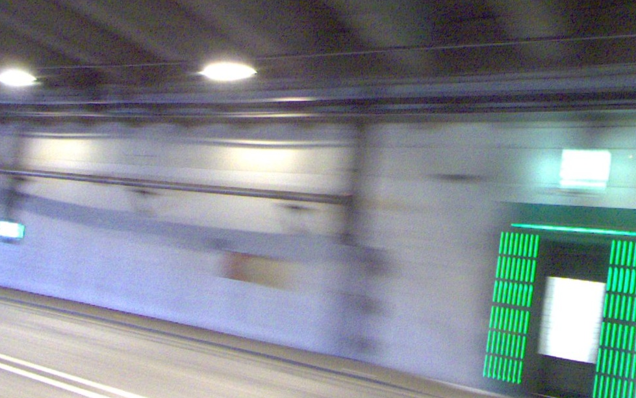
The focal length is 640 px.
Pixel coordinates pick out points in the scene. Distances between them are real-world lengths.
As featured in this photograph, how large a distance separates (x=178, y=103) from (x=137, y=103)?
4.21 ft

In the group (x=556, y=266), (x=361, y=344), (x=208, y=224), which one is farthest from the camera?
(x=208, y=224)

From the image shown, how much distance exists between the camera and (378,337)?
33.9 feet

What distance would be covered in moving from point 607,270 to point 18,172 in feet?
42.9

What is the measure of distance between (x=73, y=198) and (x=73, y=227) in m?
0.67

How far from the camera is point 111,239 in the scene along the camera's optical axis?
14473mm

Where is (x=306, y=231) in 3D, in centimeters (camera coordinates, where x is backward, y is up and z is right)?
(-1159, -56, -18)

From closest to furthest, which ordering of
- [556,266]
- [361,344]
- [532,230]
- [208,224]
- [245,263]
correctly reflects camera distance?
[532,230] < [556,266] < [361,344] < [245,263] < [208,224]

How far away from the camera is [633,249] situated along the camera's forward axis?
26.9 ft

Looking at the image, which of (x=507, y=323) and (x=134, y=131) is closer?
(x=507, y=323)

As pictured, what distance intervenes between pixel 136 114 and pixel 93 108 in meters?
1.18

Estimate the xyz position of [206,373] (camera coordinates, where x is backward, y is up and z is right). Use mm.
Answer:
(-8107, -2125, -1398)

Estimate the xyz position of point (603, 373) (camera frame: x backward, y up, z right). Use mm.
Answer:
(-8962, -2478, 4263)

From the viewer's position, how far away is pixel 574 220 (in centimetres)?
877

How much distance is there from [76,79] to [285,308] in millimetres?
7646

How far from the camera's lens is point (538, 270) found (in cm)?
939

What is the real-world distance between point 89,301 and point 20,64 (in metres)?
4.91

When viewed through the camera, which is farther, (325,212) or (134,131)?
(134,131)

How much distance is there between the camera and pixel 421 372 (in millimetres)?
9764

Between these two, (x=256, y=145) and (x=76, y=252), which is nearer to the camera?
(x=256, y=145)

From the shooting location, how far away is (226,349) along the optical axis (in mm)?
10462

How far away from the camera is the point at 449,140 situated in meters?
10.2

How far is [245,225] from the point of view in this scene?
12436mm
